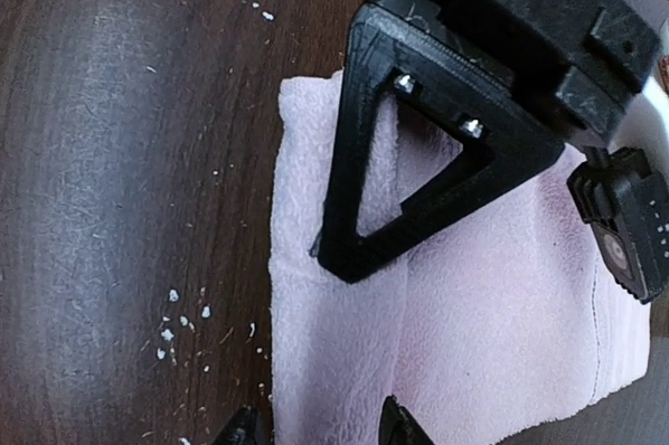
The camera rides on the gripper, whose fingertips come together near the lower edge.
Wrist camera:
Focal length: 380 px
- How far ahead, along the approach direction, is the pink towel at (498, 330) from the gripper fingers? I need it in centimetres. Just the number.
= 6.5
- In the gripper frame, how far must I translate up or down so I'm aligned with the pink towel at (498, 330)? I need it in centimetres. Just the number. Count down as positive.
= 2.4
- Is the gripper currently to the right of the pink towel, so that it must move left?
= No.
